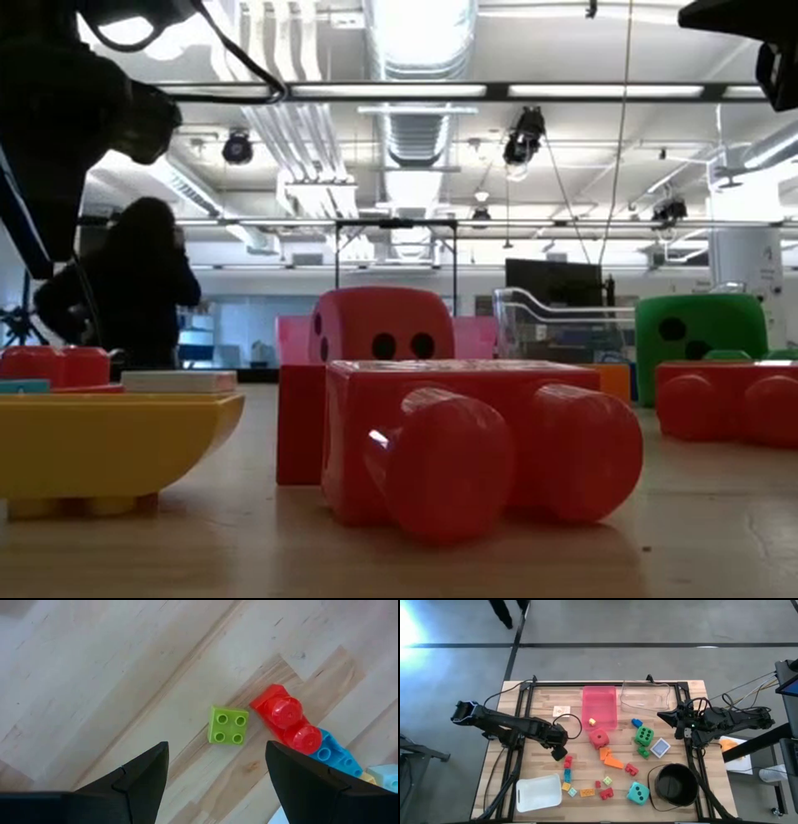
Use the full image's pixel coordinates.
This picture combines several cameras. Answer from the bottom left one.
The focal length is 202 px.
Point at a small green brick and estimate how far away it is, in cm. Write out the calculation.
Position in the image: (228, 726)
Edge pixels: (209, 723), (246, 728)
Apparent size = √((246 - 209)² + (728 - 723)²) = 37 px
Real size ≈ 3.4 cm
Depth = focal length · real size / apparent size = 202 · 3.4 / 37 = 18.6 cm
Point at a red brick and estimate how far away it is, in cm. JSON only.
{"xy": [286, 718], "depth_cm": 16.4}
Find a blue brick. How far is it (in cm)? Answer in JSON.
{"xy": [333, 755], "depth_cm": 19.2}
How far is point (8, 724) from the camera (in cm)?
18.2
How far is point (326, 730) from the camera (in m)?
0.21
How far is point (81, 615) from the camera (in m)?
0.17
